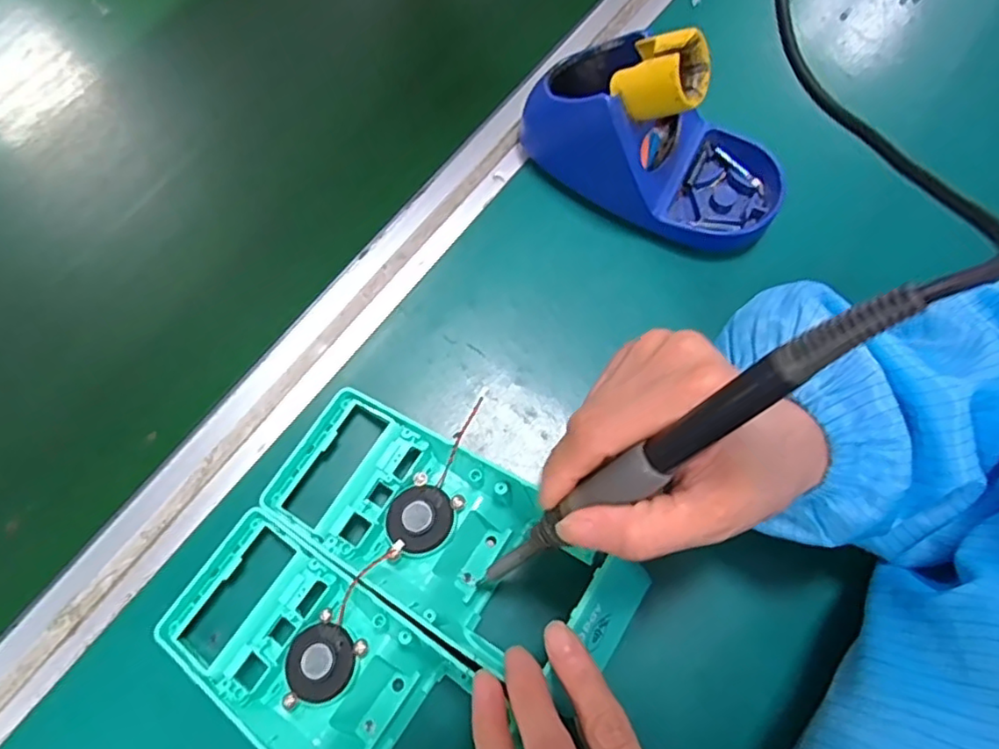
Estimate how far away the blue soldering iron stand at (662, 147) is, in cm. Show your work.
Edges: (527, 157), (774, 158)
Physical size ~ 13.8 cm
Size in pixels = sqrt((774 - 527)**2 + (158 - 157)**2) = 247 px
Focal length ~ 630 px
Distance from the camera = focal length * physical size / size in pixels = 630 * 13.8 / 247 = 35.2 cm
